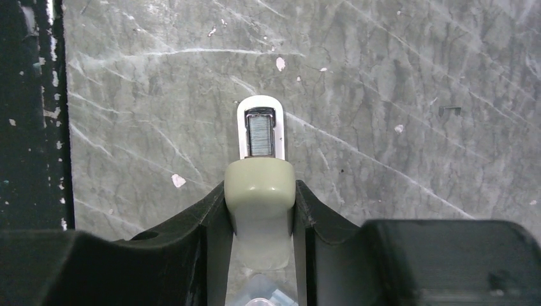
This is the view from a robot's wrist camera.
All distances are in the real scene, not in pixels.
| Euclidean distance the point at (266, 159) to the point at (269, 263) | 8.2 centimetres |
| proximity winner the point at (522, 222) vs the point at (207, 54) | the point at (207, 54) |
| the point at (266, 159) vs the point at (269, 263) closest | the point at (266, 159) |
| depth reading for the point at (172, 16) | 16.9 centimetres |
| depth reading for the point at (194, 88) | 18.0 centimetres |
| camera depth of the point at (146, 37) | 17.1 centimetres |
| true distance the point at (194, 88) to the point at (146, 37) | 4.2 centimetres |
